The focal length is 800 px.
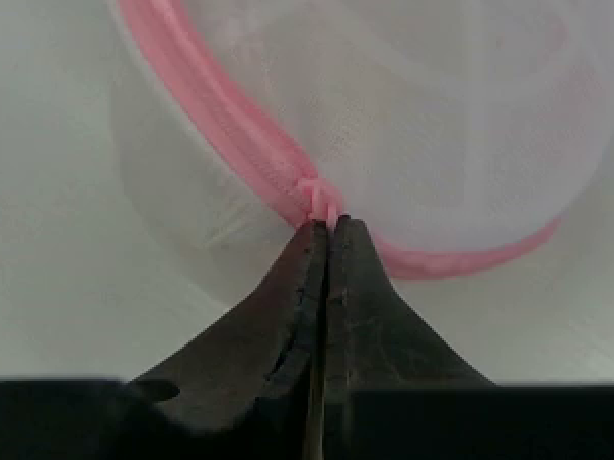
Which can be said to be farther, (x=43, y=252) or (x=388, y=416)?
(x=43, y=252)

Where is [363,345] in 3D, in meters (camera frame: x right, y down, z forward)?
(0.006, 0.012, 0.089)

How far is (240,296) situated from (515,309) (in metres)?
0.10

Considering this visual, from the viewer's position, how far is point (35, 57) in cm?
34.3

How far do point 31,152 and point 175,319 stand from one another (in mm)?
94

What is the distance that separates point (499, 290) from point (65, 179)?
0.18 metres

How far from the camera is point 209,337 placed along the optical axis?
9.4cm

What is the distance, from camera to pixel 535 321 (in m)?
0.29

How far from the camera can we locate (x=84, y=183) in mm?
328

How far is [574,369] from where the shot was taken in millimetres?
281

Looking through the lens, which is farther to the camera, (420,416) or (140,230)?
(140,230)

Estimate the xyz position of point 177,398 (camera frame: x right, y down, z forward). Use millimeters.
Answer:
(-11, 15, 74)

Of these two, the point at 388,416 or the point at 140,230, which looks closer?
the point at 388,416

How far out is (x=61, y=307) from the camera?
1.054 ft

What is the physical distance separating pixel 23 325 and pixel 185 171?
0.282ft

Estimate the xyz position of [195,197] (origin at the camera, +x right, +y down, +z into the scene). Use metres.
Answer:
(-0.043, -0.013, 0.316)

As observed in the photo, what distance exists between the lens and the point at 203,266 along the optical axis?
31.3 cm

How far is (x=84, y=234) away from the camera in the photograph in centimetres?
32.5

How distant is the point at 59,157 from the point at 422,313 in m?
0.16

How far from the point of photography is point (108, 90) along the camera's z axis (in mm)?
334

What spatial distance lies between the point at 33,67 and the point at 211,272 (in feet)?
0.40
